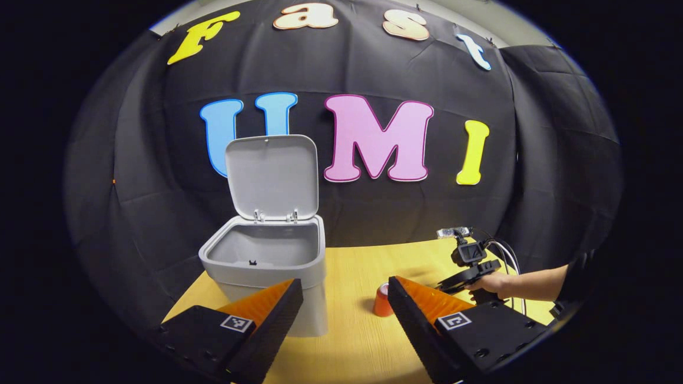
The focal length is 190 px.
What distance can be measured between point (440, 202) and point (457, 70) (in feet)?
2.062

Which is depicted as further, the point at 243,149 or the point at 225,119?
the point at 225,119

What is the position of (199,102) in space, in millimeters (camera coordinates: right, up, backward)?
(-484, 347, -433)

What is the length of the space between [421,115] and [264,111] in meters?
0.506

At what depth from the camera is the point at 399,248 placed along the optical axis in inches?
29.37

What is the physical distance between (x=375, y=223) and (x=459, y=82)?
0.730 metres

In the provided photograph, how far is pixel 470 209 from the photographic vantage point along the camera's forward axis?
723 mm

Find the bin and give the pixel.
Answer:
[265, 264]

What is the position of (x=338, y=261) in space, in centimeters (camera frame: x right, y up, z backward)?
(-1.1, -30.1, -66.8)

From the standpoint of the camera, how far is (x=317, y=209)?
412mm

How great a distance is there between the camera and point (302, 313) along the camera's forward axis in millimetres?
264

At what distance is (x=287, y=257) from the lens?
17.79 inches

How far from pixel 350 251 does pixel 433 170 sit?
0.490 meters

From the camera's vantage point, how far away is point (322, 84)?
1.613 feet

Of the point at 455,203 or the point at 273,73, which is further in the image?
the point at 455,203

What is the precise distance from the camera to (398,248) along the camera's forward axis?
0.746 metres

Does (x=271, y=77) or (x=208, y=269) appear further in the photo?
(x=271, y=77)

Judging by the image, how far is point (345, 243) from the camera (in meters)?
0.761
